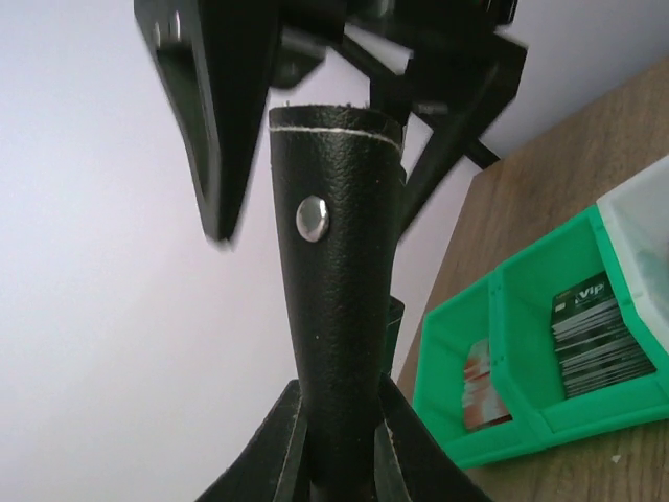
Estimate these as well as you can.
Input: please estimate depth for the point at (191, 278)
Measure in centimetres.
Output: 58.6 cm
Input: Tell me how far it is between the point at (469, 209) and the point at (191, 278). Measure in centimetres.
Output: 52.4 cm
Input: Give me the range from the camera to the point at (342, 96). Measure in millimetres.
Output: 795 mm
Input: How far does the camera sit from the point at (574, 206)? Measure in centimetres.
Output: 52.8 cm
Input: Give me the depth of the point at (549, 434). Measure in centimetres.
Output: 33.2 cm
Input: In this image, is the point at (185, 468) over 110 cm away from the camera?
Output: No
